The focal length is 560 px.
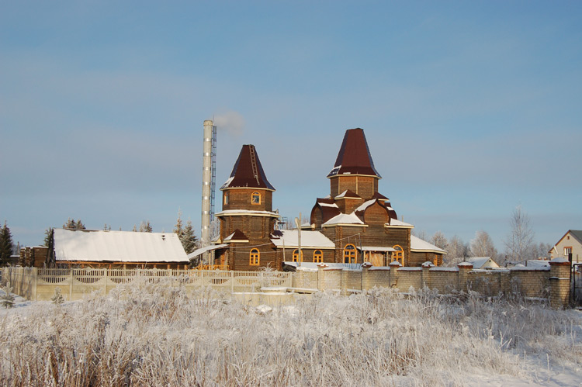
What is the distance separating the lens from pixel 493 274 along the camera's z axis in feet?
59.2

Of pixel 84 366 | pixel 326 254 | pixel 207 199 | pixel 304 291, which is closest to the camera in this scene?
pixel 84 366

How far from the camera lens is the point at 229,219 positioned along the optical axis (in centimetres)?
3669

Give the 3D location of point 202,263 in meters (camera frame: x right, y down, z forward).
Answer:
(-6.15, 4.84, 39.06)

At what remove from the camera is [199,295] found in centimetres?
1320

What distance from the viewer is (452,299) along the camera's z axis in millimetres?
17078

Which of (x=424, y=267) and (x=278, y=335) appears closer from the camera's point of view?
(x=278, y=335)

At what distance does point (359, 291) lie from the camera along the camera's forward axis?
837 inches

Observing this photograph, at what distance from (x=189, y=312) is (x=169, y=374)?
18.1ft

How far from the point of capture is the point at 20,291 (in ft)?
80.0

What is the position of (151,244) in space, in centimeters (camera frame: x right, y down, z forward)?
(-751, 276, 3039)

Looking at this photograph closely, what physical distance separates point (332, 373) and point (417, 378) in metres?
1.12

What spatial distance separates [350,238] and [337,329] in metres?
27.5

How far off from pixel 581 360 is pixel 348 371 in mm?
3747

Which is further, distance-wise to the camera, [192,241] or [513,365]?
[192,241]

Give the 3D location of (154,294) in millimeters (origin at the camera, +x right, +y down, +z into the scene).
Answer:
(-2996, 2206, 12336)

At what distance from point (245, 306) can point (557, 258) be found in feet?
30.2

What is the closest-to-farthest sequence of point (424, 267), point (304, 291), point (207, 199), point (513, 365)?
point (513, 365) < point (424, 267) < point (304, 291) < point (207, 199)

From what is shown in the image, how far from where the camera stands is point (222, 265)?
3600cm

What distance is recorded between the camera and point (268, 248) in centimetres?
3619

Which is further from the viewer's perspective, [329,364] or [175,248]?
[175,248]

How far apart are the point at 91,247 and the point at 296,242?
12884 mm

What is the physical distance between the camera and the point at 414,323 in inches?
385
